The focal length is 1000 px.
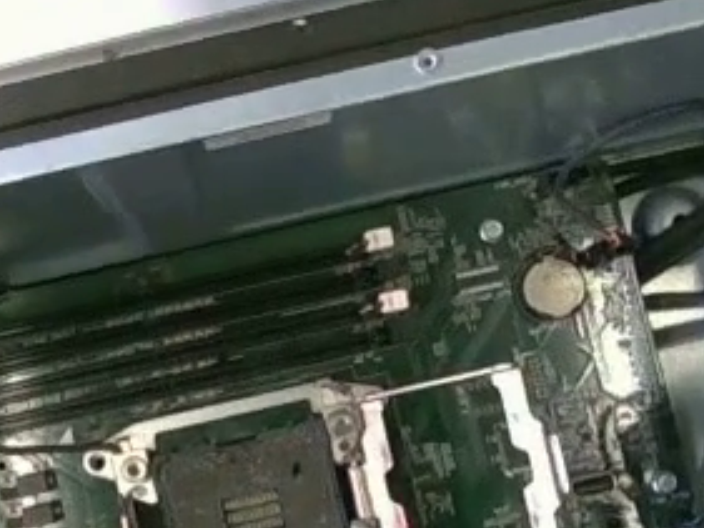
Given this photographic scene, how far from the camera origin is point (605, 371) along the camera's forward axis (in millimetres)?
338

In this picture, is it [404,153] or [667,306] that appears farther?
[667,306]

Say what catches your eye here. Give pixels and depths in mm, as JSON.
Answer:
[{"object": "cpu cover", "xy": [489, 469], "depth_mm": 330}]

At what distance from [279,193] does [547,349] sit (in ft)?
0.353

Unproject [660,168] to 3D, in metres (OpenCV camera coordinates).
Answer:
(0.107, -0.033, 0.364)

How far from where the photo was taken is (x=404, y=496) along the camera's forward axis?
1.071ft

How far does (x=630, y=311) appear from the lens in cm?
34.2

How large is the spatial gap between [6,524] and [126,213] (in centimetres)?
11.8

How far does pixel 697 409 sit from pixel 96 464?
0.677 ft

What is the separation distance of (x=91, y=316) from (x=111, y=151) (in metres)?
0.150

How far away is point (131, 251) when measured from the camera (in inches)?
12.78

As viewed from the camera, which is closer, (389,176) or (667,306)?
(389,176)

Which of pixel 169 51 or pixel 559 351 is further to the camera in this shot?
pixel 559 351

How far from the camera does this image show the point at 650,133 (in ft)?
1.112

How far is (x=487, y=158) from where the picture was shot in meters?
0.319

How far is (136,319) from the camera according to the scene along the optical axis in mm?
327

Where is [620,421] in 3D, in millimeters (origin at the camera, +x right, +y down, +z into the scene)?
(88, 53, 336)

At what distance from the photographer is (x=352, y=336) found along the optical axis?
331 millimetres
